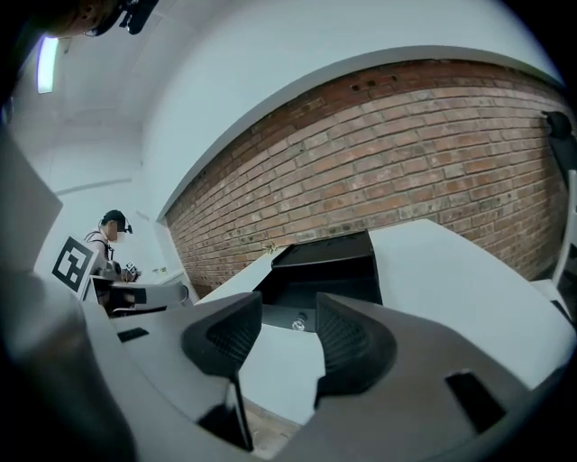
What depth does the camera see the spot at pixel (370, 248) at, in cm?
23.1
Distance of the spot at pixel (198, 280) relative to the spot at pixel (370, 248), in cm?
178.9
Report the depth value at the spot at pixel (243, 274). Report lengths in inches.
20.9
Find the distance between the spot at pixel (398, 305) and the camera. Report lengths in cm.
16.9
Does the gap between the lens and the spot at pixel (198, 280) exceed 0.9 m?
yes
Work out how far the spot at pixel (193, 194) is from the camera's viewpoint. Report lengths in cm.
100.9
